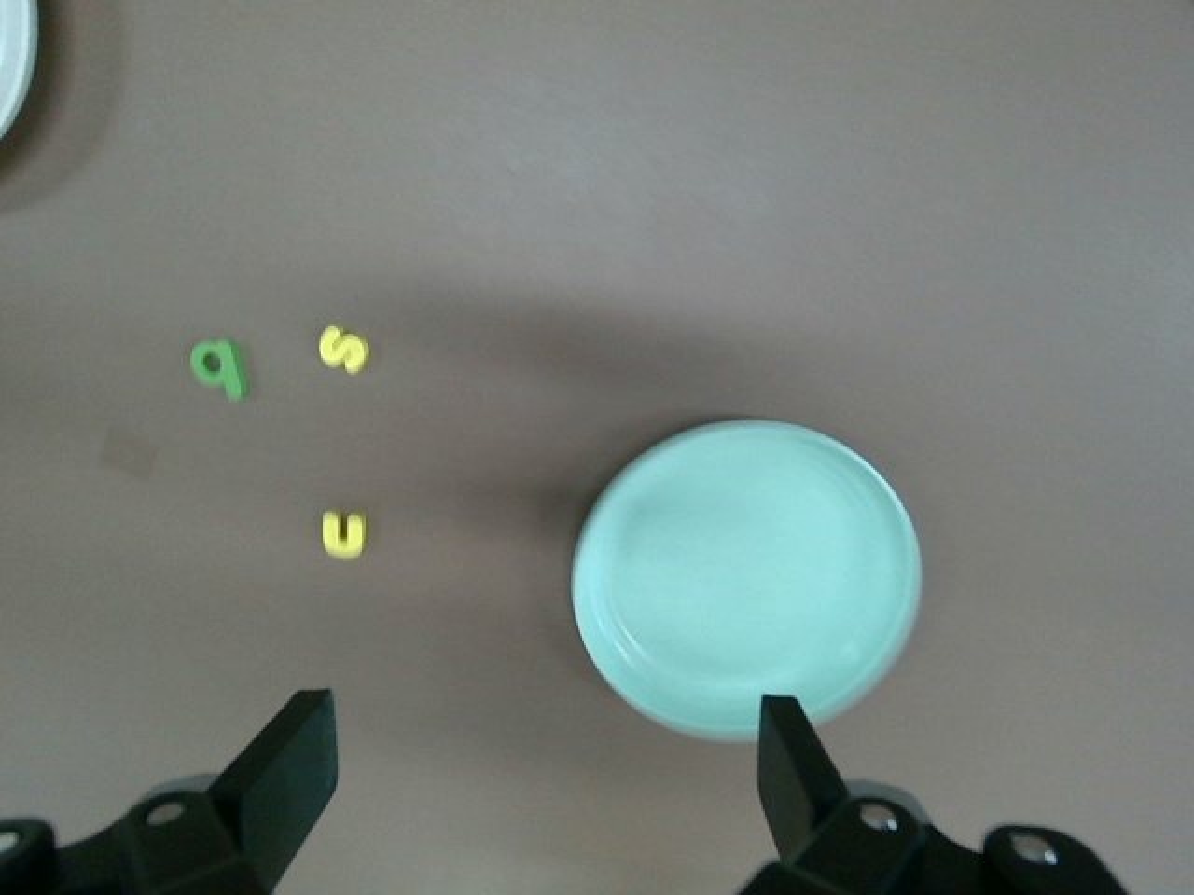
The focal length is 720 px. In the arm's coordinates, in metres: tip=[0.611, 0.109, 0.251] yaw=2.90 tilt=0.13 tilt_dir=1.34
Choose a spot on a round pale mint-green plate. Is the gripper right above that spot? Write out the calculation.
Round pale mint-green plate: pixel (747, 567)
Spot straight below the gripper: (577, 442)
Gap right in the picture ≈ 0.099 m
Gap up in the picture ≈ -0.077 m
Picture right, in the arm's axes = (cos(yaw), sin(yaw)) = (cos(2.90), sin(2.90)) = (-0.971, 0.239)
Picture up, in the arm's axes = (-sin(yaw), cos(yaw)) = (-0.239, -0.971)
Move = gap right * picture right + gap up * picture up = 0.099 * (-0.971, 0.239) + (-0.077) * (-0.239, -0.971) = (-0.078, 0.098) m
Goal = tip + move = (0.611, 0.109) + (-0.078, 0.098) = (0.533, 0.207) m
Length of the move = sqrt((-0.078)^2 + 0.098^2) = 0.125 m
Lined up (within 0.02 m)? 0.125 >= 0.02, so no
